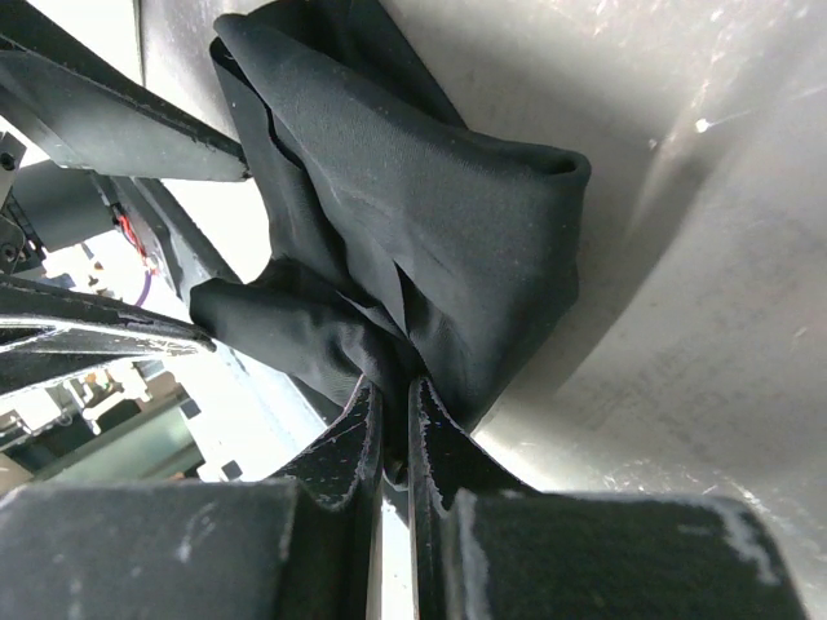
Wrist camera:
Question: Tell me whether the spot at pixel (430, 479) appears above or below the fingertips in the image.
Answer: below

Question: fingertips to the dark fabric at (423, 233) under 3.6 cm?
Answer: nope

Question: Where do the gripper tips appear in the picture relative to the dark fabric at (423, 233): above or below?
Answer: below

